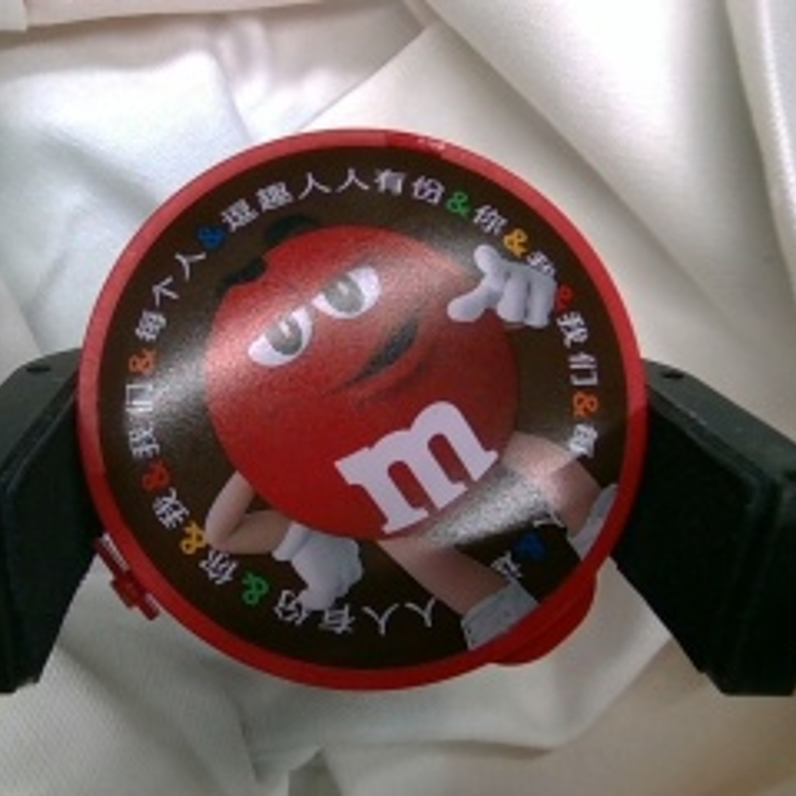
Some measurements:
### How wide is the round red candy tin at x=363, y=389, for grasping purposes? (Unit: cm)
approx. 6.8 centimetres

